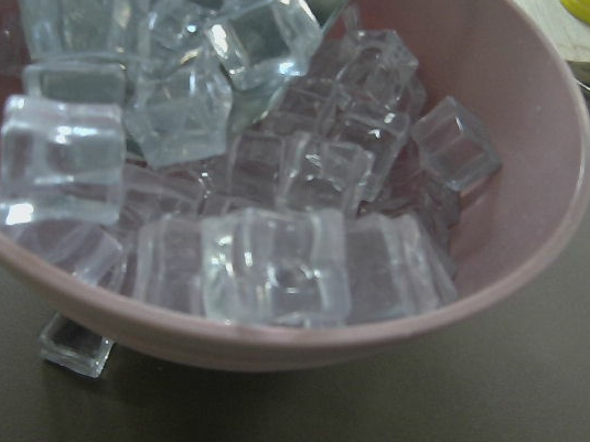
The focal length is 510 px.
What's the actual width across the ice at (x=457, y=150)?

~28 mm.

